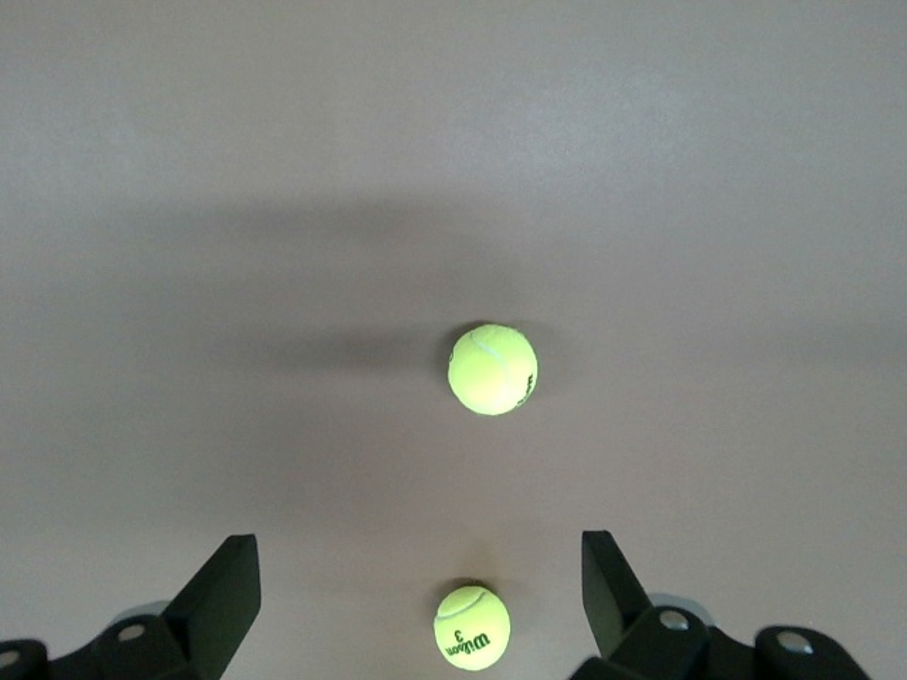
Q: lateral offset of the yellow-green tennis ball at column 492, row 371 from the end effector's fingertips. Measure in centimetres. Leave out the unit. Use signs: + is right.
=> 3.8
In the camera on the hand, the yellow-green tennis ball at column 492, row 371 is how much up or down from the gripper center line in centimetres? Leave out the unit. Use signs: + is up.
=> 1.2
How far in front of the tool tip does the yellow-green tennis ball at column 492, row 371 sit along the approach axis, ignoring sideways offset in centimetres? Leave out the unit.
=> 22.8
